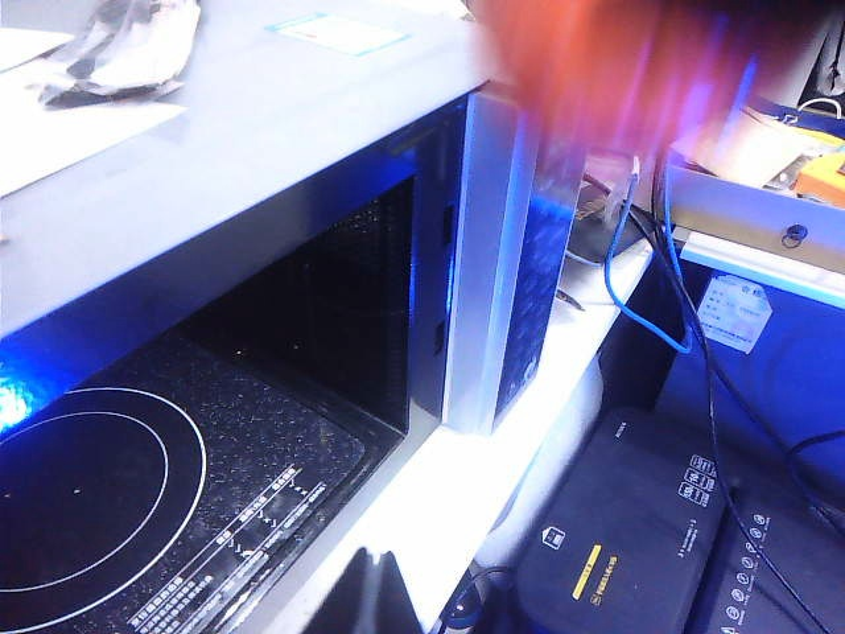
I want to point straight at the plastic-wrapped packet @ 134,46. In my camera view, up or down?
up
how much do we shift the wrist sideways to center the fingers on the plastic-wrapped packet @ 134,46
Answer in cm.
left by 11.7 cm
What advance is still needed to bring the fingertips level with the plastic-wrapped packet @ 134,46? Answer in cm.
20.7 cm
